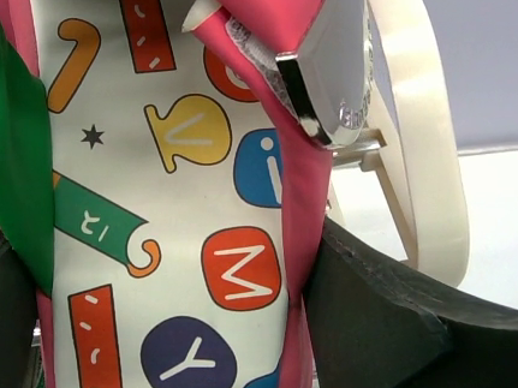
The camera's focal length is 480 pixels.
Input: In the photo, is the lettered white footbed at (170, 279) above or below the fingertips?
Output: Below.
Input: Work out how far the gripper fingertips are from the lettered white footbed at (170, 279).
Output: 1.3 inches.
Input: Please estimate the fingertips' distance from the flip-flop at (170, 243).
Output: 1.3 inches.
